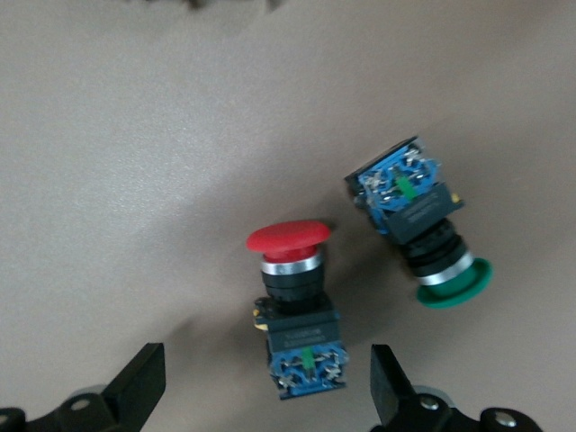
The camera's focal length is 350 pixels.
Next target the red-capped button near (x=295, y=310): what gripper-frame move gets the fingertips there?
=> In the end effector's own frame, reaching the red-capped button near (x=295, y=310) takes a move of 1.3 centimeters to the right, 2.2 centimeters up and 0.3 centimeters back.
Is the green-capped button near (x=422, y=229) located at the right of the gripper, in this picture?
=> Yep
